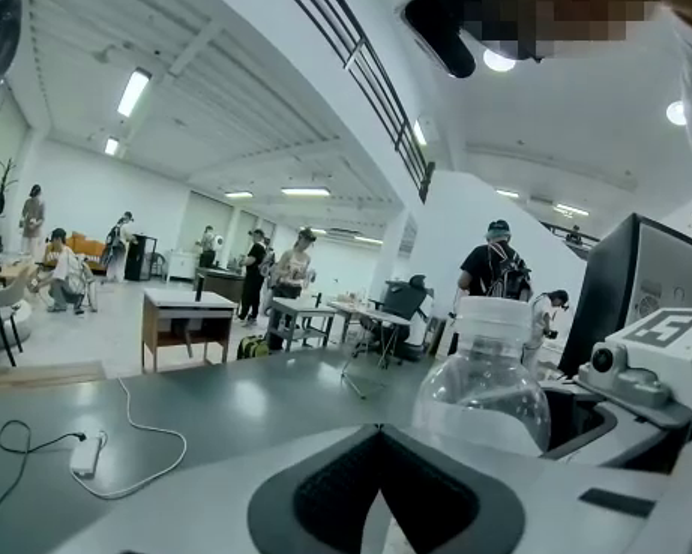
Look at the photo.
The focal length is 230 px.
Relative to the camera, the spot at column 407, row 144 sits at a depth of 378 cm.
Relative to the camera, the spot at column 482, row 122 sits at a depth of 506 cm.
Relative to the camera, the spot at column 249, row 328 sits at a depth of 366 cm.
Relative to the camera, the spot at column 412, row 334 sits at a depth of 302 cm.
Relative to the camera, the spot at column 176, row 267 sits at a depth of 577 cm.
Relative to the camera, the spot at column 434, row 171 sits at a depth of 461 cm.
